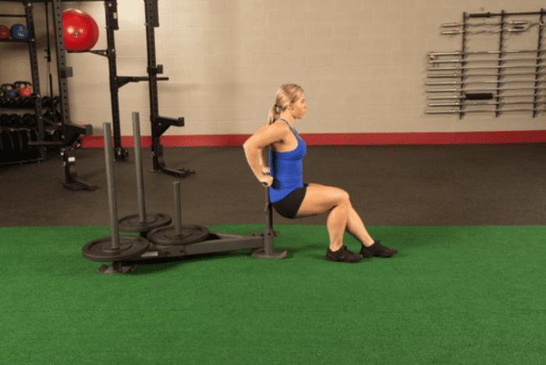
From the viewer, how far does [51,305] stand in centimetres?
219

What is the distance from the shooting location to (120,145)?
642 cm

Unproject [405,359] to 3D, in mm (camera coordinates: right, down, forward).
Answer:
(472, 630, 1734)

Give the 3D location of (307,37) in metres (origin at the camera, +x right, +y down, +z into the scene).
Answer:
(0.53, -2.21, 7.38)

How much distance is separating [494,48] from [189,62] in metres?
4.60

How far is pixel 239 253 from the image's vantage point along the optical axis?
2875mm

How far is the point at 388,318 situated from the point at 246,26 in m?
6.11

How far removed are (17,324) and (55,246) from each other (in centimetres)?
108

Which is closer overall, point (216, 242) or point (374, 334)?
point (374, 334)

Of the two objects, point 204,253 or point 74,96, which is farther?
point 74,96

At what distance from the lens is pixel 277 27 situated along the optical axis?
7348mm

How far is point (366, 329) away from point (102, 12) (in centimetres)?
680

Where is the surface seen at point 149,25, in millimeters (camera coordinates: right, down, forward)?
(-1343, -1708, 5281)

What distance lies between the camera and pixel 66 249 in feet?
9.71

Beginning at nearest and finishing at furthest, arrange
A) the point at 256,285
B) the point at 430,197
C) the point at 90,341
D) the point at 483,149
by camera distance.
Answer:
the point at 90,341 → the point at 256,285 → the point at 430,197 → the point at 483,149

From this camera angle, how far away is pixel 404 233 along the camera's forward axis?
128 inches

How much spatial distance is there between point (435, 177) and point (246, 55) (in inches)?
143

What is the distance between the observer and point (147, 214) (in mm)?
2980

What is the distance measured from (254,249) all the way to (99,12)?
19.1 feet

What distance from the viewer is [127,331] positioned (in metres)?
1.96

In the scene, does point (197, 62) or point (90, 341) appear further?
point (197, 62)

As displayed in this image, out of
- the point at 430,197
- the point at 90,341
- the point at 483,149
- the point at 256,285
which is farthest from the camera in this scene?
the point at 483,149

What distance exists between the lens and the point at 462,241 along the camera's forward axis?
10.0 feet
